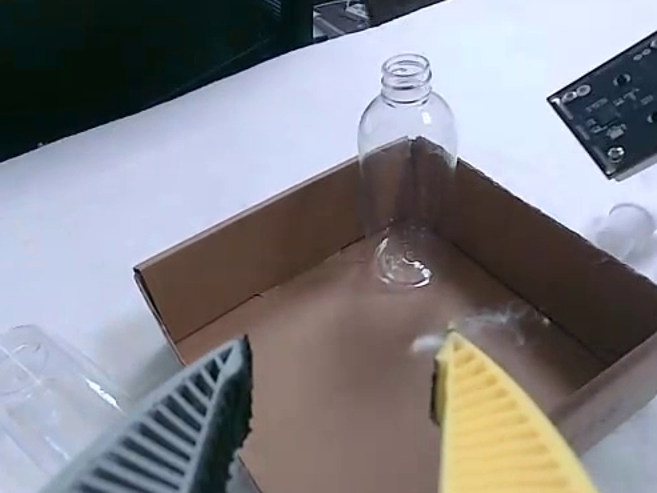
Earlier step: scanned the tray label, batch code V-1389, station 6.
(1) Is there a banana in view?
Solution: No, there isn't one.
(2) Depth of pixel (x=644, y=24) from the viewer in inches?
Solution: approximately 19.1 inches
(3) For this image, determine the depth of the box at (x=556, y=257). [inches]
Solution: approximately 10.5 inches
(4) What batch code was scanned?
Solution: V-1389
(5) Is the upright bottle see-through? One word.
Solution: Yes
(6) Range to pixel (x=584, y=13) in inches?
Solution: approximately 20.0 inches
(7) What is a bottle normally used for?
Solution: Holding liquids
(8) is the camera less than 8 inches away from the bottle at (x=405, y=164)
Write 1 for yes and 0 for no.
Solution: 0
